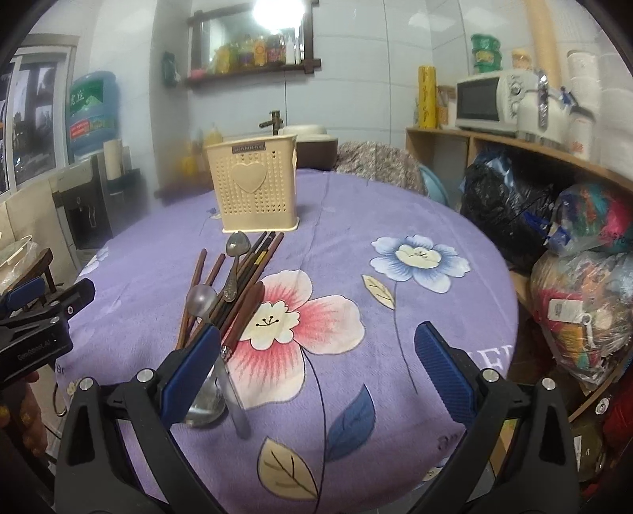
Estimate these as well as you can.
Any idea how far the spoon at pixel (208, 403) is from the cream perforated utensil holder at pixel (255, 190)? Use a full sentence.
Answer:
In the real scene, the spoon at pixel (208, 403) and the cream perforated utensil holder at pixel (255, 190) are separated by 12 inches, point to point.
Need depth of the spoon at pixel (208, 403) from the camera. Use a full sentence.
Answer:
From where the picture was taken, the spoon at pixel (208, 403) is about 5 inches away.
Which is the closer of the two, the microwave at pixel (487, 99) or the cream perforated utensil holder at pixel (255, 190)? Use a full sentence.
Answer:
Depth-wise, of the microwave at pixel (487, 99) and the cream perforated utensil holder at pixel (255, 190), the nearer is the cream perforated utensil holder.
What's the distance from my viewpoint to the purple flowered tablecloth at pixel (415, 222)? Use a full sentence.
Answer:
The range from the camera to the purple flowered tablecloth at pixel (415, 222) is 16 inches.
